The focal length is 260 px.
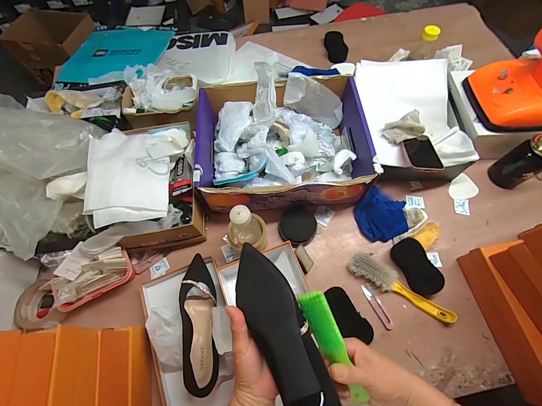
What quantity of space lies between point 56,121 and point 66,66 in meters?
0.480

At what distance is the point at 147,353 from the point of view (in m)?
0.540

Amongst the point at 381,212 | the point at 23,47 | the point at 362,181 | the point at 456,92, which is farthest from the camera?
the point at 23,47

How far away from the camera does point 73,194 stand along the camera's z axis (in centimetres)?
56.5

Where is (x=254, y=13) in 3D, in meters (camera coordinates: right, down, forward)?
(-0.118, -1.344, 1.864)

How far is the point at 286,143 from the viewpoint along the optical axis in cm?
74.3

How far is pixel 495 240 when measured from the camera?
63.4 centimetres

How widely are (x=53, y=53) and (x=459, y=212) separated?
2.097 metres

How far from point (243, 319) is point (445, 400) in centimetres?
27.1

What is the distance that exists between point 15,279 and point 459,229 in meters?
1.048

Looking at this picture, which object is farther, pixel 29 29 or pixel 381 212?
pixel 29 29

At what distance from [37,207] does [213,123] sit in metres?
0.441

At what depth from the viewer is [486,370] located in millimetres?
529

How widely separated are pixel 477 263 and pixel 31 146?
3.234 feet

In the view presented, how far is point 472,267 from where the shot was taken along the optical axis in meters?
0.577

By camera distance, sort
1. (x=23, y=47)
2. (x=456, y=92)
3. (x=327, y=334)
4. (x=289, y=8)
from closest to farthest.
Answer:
1. (x=327, y=334)
2. (x=456, y=92)
3. (x=23, y=47)
4. (x=289, y=8)

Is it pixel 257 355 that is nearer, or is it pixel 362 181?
pixel 257 355

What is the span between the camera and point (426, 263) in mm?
592

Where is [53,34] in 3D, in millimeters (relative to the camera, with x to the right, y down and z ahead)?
(-1300, -1007, 1574)

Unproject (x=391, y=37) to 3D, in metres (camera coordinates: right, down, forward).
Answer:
(0.460, -0.633, 1.006)

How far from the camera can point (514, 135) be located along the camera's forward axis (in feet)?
2.110

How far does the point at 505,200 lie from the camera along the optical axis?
681 millimetres

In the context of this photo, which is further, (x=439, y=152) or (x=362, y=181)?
(x=439, y=152)
